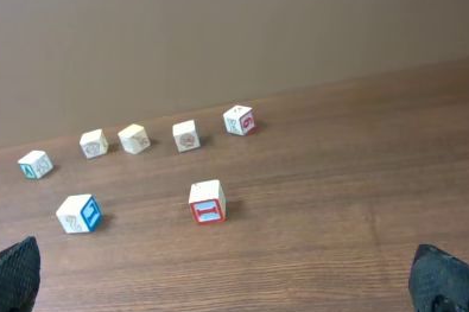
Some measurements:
Question: Which half of the picture would contain the blue-faced cube at pixel <78, 214>, right or left, after a flip that keeps the top and bottom edges where they are?
(a) right (b) left
Answer: a

Question: Consider two statements: the blue-faced cube at pixel <78, 214> is to the right of the red-faced cube at pixel <207, 201>, and the blue-faced cube at pixel <78, 214> is to the left of the red-faced cube at pixel <207, 201>. Which statement fails, the first claim or the second claim?
(a) the second claim (b) the first claim
Answer: b

